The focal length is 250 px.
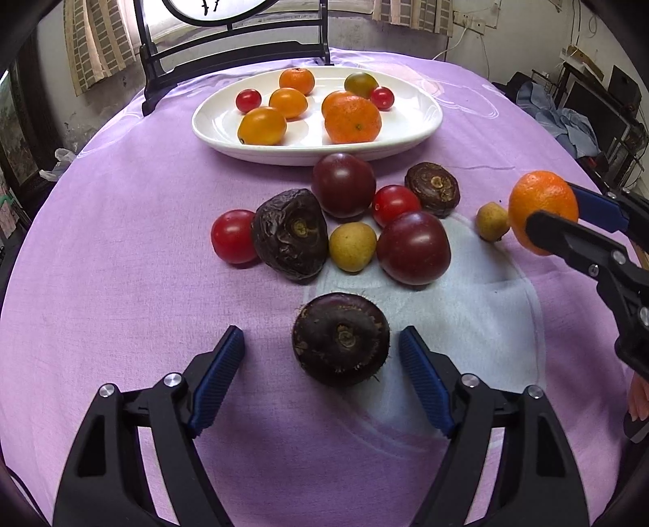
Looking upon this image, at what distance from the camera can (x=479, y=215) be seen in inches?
5.87

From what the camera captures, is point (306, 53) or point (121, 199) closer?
point (121, 199)

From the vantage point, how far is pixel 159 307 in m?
0.12

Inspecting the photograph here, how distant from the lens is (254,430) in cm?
9.5

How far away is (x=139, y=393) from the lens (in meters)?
0.06

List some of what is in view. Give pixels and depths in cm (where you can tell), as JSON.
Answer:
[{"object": "purple cloth", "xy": [122, 284], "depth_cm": 13.2}, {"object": "white oval plate", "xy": [418, 134], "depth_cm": 15.5}, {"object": "dark water chestnut", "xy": [341, 339]}]

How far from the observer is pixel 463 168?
196mm

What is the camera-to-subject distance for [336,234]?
130 millimetres

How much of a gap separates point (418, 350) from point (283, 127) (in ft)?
0.62

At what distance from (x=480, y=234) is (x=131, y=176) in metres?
0.32

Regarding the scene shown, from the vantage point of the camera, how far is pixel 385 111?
0.24m

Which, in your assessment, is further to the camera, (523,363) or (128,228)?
(128,228)

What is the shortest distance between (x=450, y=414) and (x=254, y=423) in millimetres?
84

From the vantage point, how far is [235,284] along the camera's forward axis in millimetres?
134

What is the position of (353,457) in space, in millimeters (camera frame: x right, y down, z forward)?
(15, 86, 88)

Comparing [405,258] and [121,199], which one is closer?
[405,258]

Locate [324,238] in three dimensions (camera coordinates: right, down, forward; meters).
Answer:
(0.002, -0.015, 0.131)

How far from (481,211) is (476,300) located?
0.218ft
